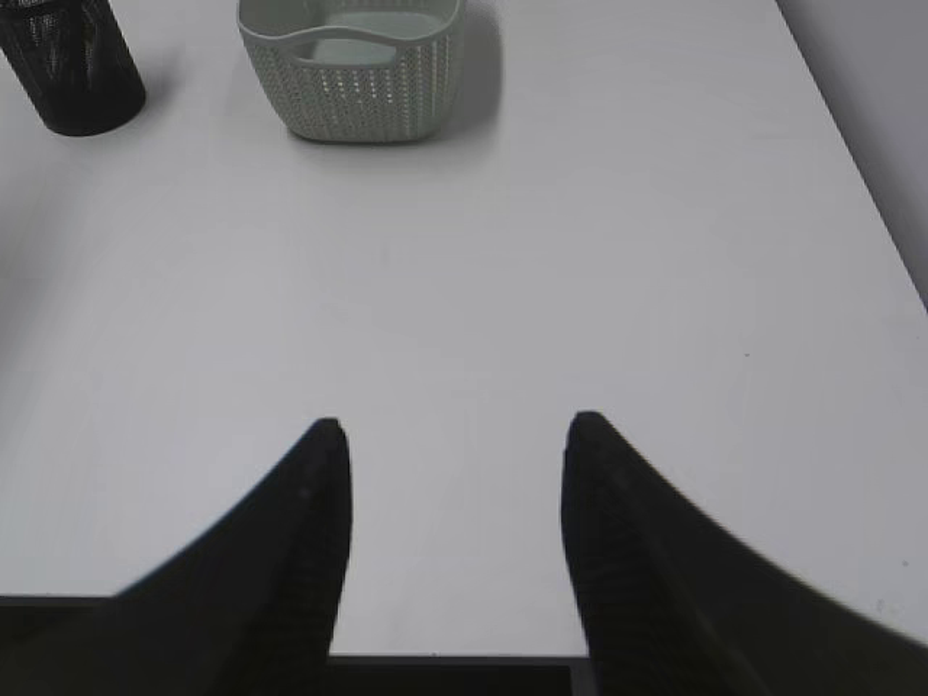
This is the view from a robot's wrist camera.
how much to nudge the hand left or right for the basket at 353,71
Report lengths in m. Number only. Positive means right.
-0.061
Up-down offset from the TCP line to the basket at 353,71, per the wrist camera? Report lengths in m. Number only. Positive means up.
0.030
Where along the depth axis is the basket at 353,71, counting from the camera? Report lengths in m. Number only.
0.456
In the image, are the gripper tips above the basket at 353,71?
no
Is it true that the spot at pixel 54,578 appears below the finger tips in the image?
yes
